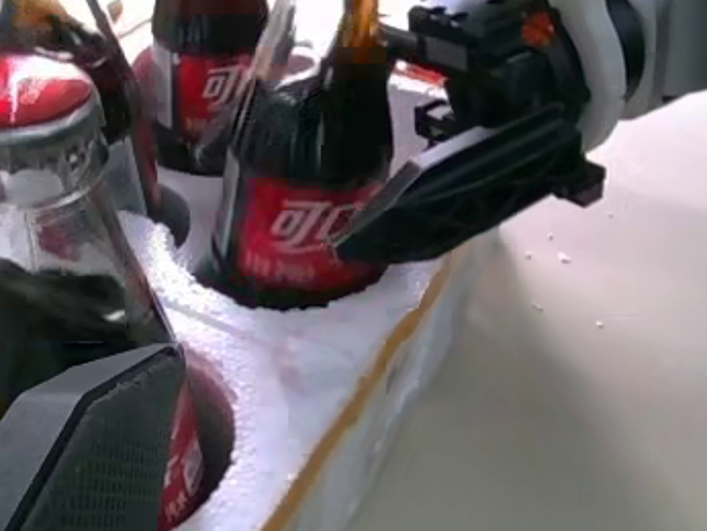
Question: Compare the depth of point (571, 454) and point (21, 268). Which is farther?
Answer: point (571, 454)

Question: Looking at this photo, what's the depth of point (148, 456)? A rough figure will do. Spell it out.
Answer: nine centimetres

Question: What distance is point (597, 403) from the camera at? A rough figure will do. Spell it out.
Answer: thirty-three centimetres

